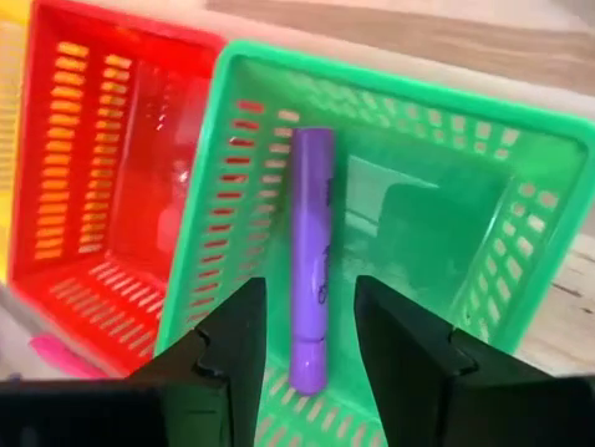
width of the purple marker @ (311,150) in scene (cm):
1.5
